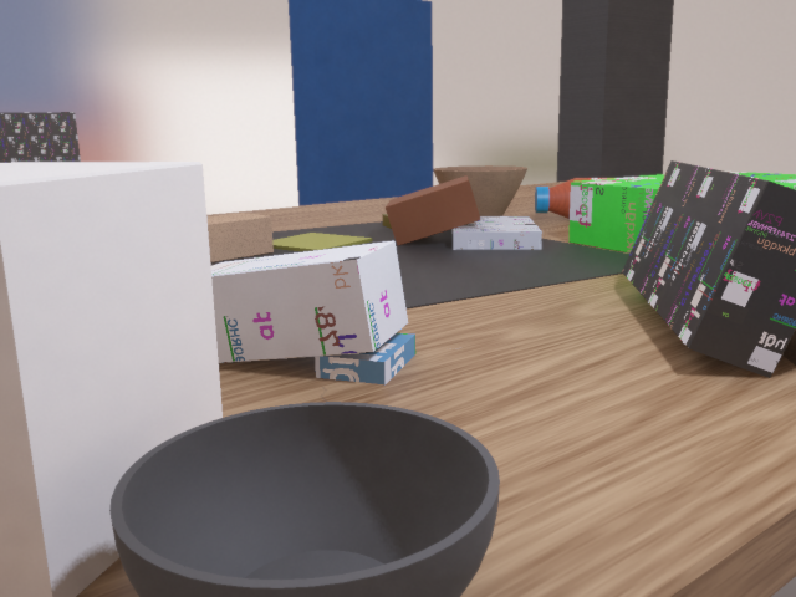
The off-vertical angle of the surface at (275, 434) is 9°.
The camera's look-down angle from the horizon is 13°.
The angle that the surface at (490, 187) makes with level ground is 64°.
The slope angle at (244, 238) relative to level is 90°.
